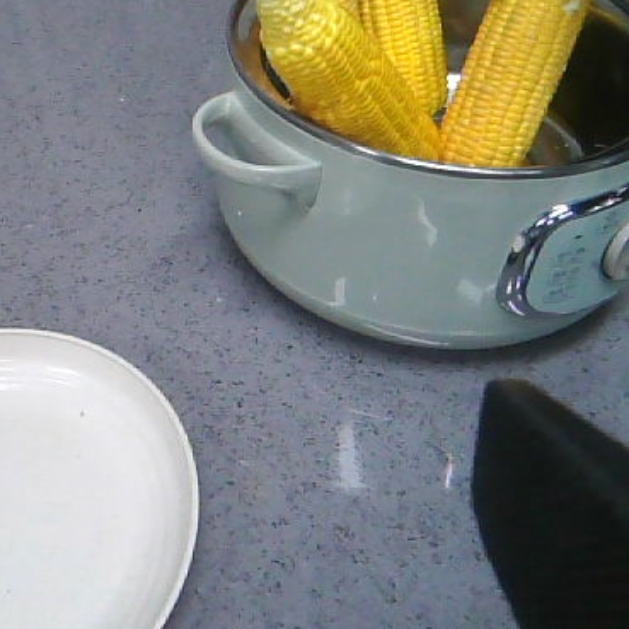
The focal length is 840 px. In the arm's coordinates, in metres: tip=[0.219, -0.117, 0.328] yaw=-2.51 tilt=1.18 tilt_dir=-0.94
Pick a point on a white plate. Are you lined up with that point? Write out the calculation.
White plate: at (77, 495)
Going straight down, the gripper lands: below the image
Gap right in the image ~ -0.057 m
Gap up in the image ~ 0.131 m
Image right, in the arm's axes = (cos(yaw), sin(yaw)) = (cos(-2.51), sin(-2.51)) = (-0.807, -0.590)
Image up, in the arm's axes = (-sin(yaw), cos(yaw)) = (0.590, -0.807)
Move = gap right * image right + gap up * image up = -0.057 * (-0.807, -0.590) + 0.131 * (0.590, -0.807) = (0.123, -0.072) m
Goal = tip + move = (0.219, -0.117) + (0.123, -0.072) = (0.342, -0.189) m
Length of the move = sqrt(0.123**2 + (-0.072)**2) = 0.143 m
Lined up (within 0.02 m)? 0.143 >= 0.02, so no
